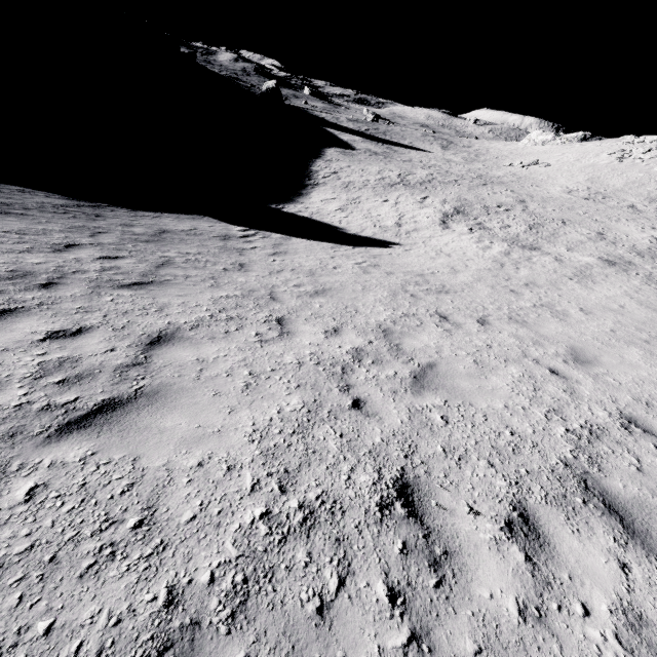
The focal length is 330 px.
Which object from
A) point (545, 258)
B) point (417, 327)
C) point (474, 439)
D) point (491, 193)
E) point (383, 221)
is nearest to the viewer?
point (474, 439)

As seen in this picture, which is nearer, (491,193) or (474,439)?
(474,439)

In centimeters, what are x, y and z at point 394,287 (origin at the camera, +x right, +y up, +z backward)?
(201, 123, -995)

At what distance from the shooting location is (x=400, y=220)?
20953mm

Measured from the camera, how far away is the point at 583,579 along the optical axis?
8.58 feet

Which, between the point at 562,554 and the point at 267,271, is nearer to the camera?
the point at 562,554

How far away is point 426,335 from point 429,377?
5.94 feet

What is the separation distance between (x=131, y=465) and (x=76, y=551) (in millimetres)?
720

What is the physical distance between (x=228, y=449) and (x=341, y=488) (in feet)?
3.72

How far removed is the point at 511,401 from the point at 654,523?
1913 mm

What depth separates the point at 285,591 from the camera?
2158mm

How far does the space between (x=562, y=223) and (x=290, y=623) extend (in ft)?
85.1

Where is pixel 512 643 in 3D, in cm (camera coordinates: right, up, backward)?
(120, -205, -214)

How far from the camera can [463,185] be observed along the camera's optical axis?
101ft

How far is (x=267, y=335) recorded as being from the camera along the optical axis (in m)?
5.78

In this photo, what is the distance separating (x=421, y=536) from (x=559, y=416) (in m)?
3.26

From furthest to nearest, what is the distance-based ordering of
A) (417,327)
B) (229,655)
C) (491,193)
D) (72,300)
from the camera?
1. (491,193)
2. (417,327)
3. (72,300)
4. (229,655)

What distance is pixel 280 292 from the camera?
27.2 ft

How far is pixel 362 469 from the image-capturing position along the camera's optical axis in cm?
326

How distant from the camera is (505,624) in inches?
87.7

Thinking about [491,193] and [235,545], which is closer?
[235,545]

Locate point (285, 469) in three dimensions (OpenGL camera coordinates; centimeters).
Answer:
(-40, -132, -307)

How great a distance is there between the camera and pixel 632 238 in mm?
18641
